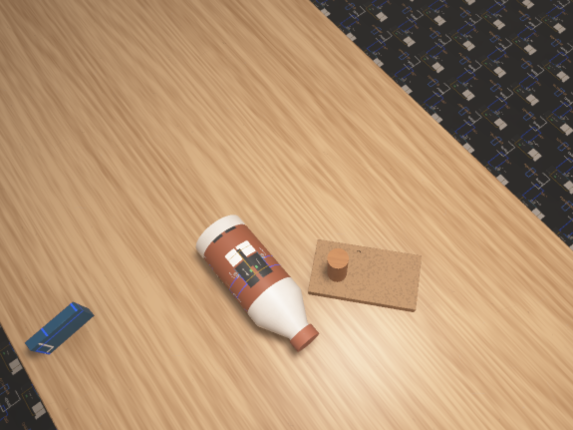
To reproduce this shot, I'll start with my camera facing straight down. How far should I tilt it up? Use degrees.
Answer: approximately 24 degrees
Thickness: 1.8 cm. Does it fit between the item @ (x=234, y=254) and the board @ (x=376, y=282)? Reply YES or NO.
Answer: NO
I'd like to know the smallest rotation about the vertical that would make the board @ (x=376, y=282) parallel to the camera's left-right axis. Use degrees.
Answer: approximately 11 degrees
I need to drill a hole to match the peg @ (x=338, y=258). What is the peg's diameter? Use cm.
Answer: approximately 2.2 cm
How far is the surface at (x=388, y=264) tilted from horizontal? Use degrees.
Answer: approximately 0 degrees
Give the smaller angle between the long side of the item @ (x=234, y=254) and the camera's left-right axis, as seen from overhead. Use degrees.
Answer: approximately 51 degrees
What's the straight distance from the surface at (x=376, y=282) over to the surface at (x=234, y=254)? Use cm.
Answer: approximately 16.1 cm
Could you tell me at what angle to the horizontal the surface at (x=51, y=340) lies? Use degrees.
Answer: approximately 89 degrees
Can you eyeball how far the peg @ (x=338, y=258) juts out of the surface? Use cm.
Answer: approximately 5.3 cm
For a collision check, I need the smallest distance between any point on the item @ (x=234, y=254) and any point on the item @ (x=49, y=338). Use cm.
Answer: approximately 14.0 cm
